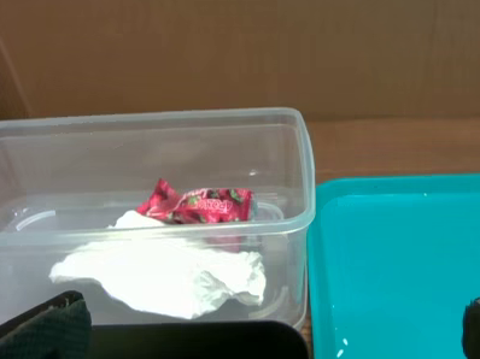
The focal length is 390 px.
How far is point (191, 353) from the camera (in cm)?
24.8
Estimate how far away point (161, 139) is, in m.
0.390
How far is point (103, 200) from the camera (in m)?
0.430
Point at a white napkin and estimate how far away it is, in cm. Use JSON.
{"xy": [174, 277], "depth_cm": 28.6}
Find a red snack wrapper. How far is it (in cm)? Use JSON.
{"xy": [206, 205], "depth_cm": 33.2}
